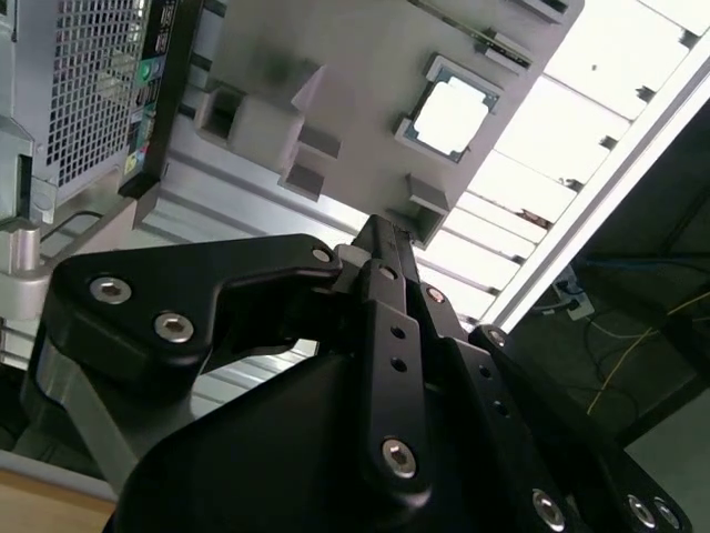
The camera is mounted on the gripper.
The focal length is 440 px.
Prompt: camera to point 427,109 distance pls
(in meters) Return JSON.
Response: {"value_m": 0.315}

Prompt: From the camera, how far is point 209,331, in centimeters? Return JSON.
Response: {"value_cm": 7.4}

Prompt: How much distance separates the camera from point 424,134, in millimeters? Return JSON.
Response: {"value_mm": 325}

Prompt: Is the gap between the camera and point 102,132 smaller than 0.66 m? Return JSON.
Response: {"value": true}

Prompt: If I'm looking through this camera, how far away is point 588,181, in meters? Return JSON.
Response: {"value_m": 0.359}

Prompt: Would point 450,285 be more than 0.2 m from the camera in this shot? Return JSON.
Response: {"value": true}

